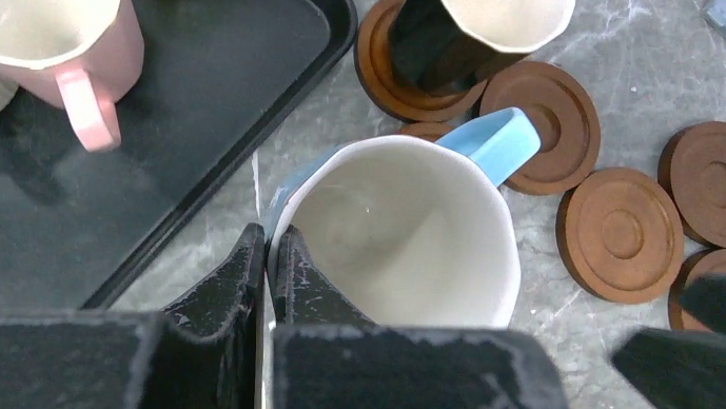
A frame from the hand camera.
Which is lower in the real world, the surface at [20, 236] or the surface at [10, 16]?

surface at [20, 236]

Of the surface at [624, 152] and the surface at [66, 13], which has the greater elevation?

surface at [66, 13]

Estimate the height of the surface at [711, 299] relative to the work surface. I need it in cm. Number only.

21.1

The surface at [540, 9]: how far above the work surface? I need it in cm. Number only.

11.5

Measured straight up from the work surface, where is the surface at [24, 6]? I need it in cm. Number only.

9.9

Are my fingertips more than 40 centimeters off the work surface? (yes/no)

no

